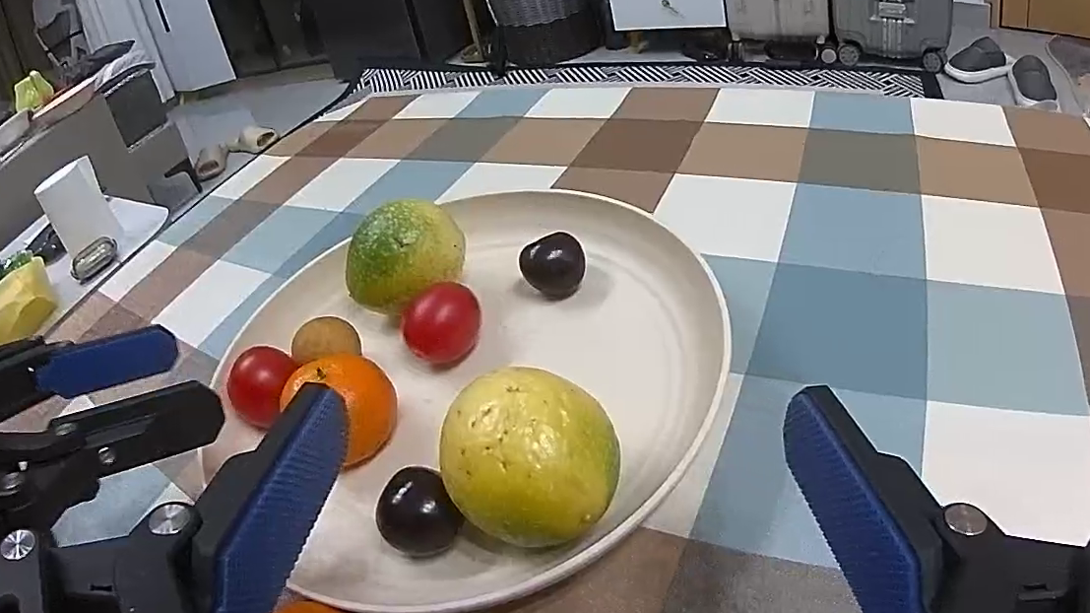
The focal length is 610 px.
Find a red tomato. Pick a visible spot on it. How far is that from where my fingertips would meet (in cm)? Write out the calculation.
Where the fingertips would meet: pixel (572, 400), depth ≈ 12.9 cm
Red tomato: pixel (442, 320), depth ≈ 23.5 cm
Forward = object depth − fingertip depth = 23.5 − 12.9 = 10.6 cm
Right of the fingertips ≈ -5.1 cm
Down from the fingertips ≈ -0.2 cm
Straight-line distance = √(forward² + right² + down²) = √(10.6² + (-5.1)² + (-0.2)²) = 11.8 cm
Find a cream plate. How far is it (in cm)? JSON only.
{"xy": [645, 329], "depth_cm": 23.9}
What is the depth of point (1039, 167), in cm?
27.0
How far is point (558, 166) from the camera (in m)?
0.378
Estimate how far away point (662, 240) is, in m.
0.254
